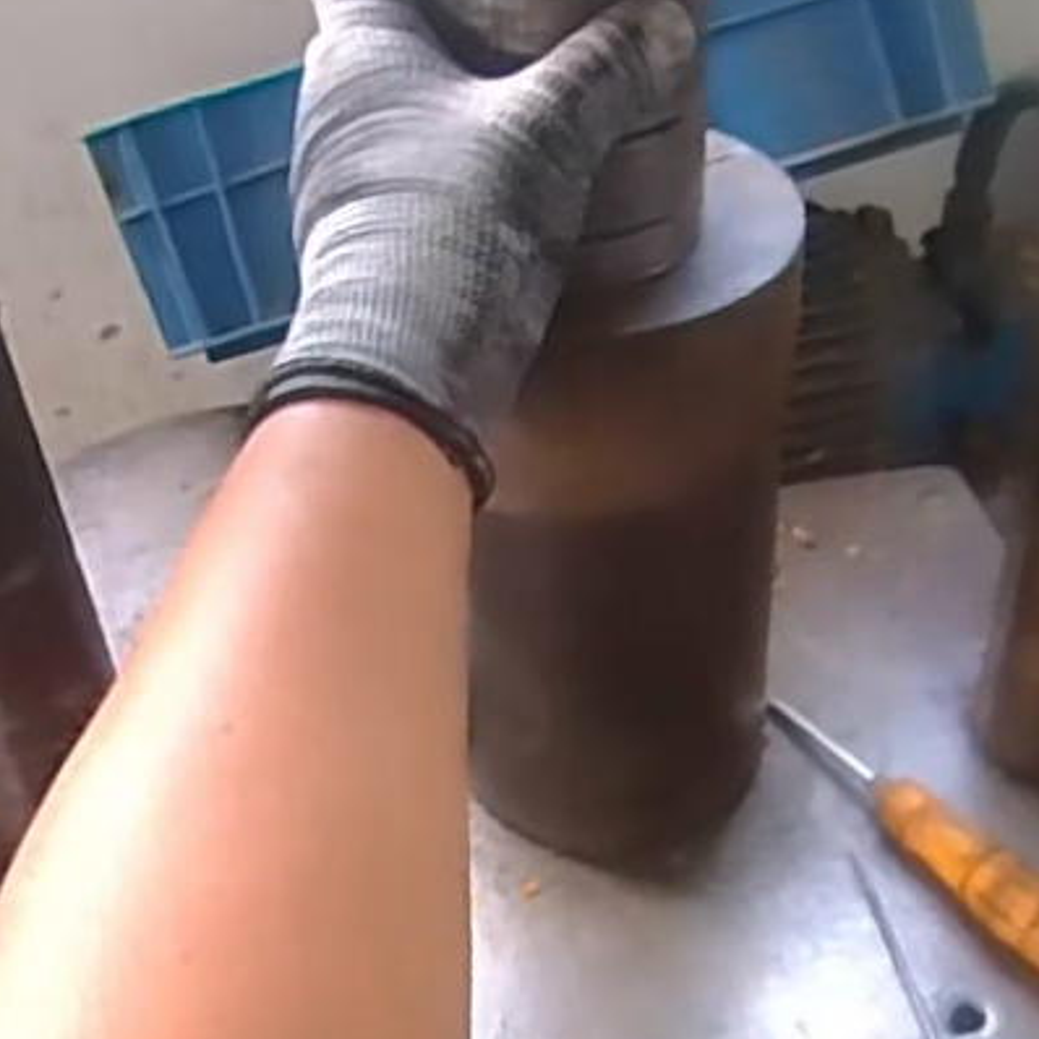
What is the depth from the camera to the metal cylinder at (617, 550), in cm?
56.7
